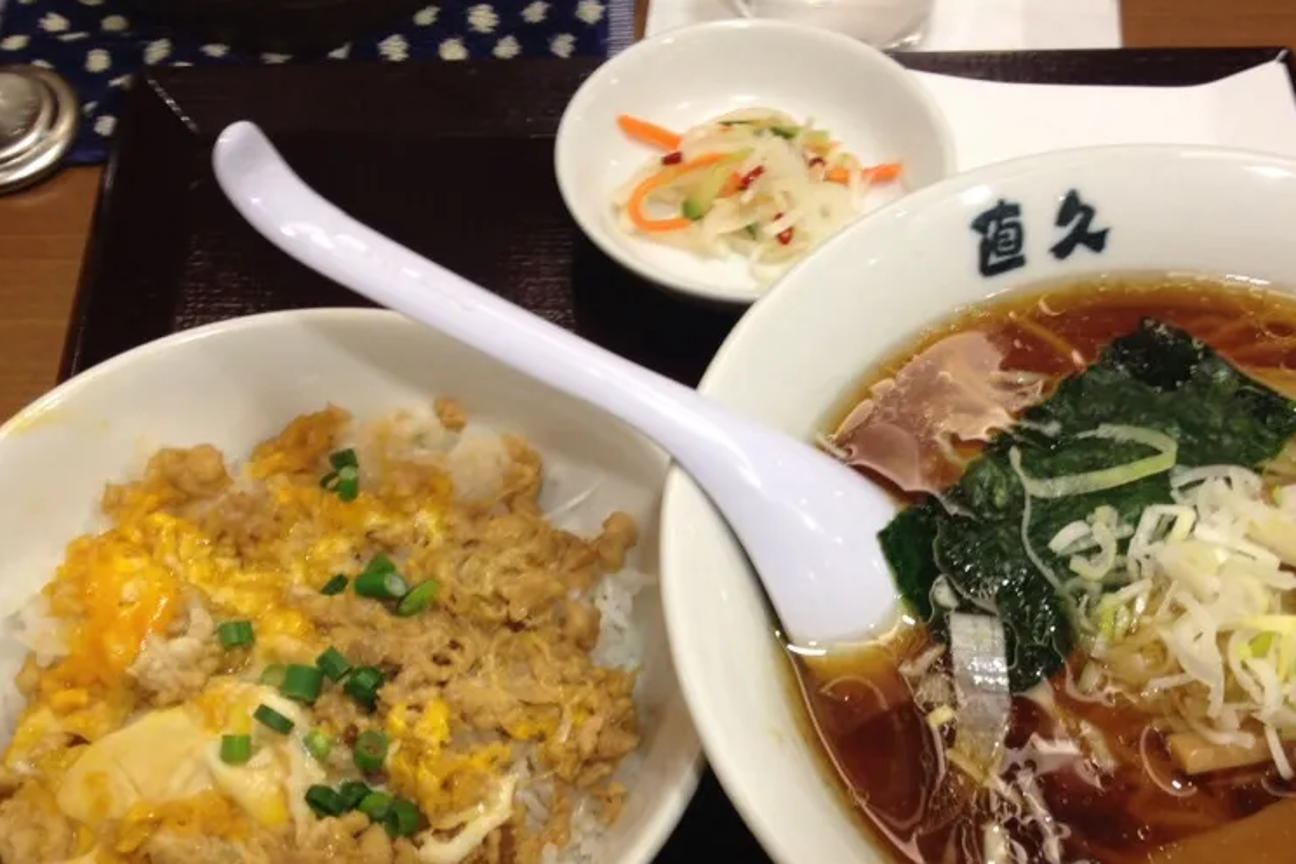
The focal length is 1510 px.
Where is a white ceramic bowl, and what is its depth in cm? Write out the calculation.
Position in the image: (721, 87)
Endpoints: (557, 167), (915, 84)
Apparent size = √((915 - 557)² + (167 - 84)²) = 367 px
Actual size ≈ 10.1 cm
Depth = focal length · actual size / apparent size = 1510 · 10.1 / 367 = 41.6 cm
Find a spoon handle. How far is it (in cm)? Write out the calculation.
Position in the image: (703, 435)
Endpoints: (218, 148), (891, 586)
Apparent size = √((891 - 218)² + (586 - 148)²) = 803 px
Actual size ≈ 14.5 cm
Depth = focal length · actual size / apparent size = 1510 · 14.5 / 803 = 27.3 cm
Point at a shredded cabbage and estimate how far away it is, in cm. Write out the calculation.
Position in the image: (752, 192)
Endpoints: (613, 202), (898, 167)
Apparent size = √((898 - 613)² + (202 - 167)²) = 287 px
Actual size ≈ 7.6 cm
Depth = focal length · actual size / apparent size = 1510 · 7.6 / 287 = 40.0 cm
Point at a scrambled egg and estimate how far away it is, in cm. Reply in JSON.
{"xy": [277, 770], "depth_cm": 27.1}
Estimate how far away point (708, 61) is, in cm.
42.3
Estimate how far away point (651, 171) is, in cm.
40.7
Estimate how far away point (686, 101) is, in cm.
42.7
